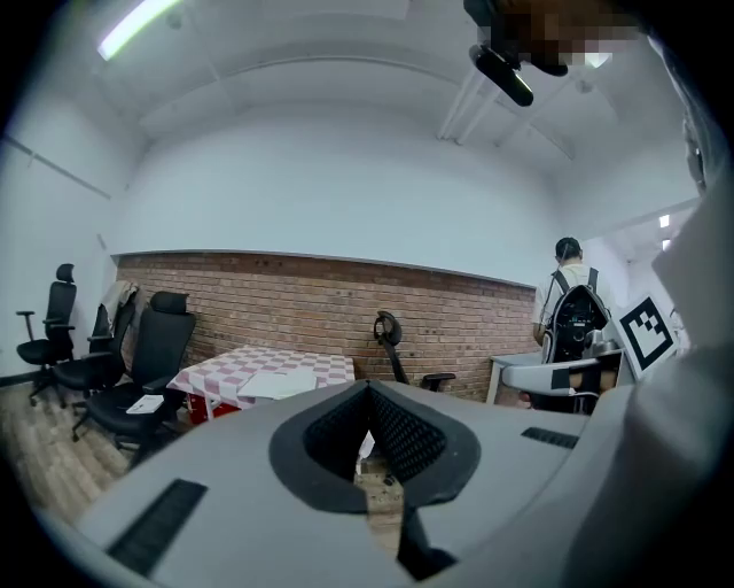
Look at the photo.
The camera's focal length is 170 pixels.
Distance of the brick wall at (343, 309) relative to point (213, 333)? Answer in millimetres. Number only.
1063

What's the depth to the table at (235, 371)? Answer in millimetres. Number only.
670

